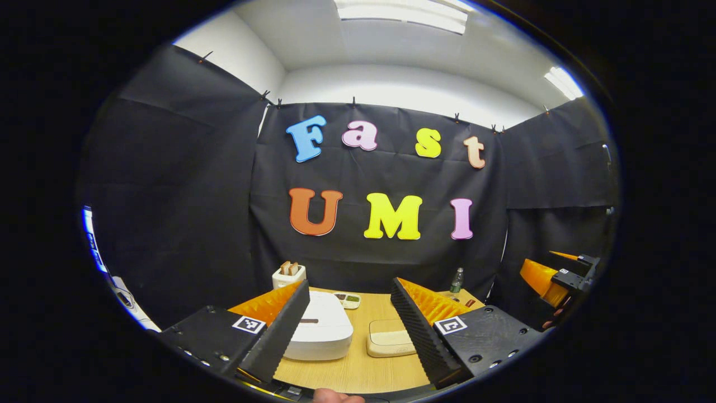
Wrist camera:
> Say whether the small divided dish at (351, 301) sits closer to the lens than point (254, 191) does. Reply YES or NO.
YES.
> Which one is closer up, the green-capped bottle at (457, 280) or point (336, 278)?
green-capped bottle at (457, 280)
> 45 centimetres — is point (350, 114) closer than that to the camera? Reply YES or NO.
NO.
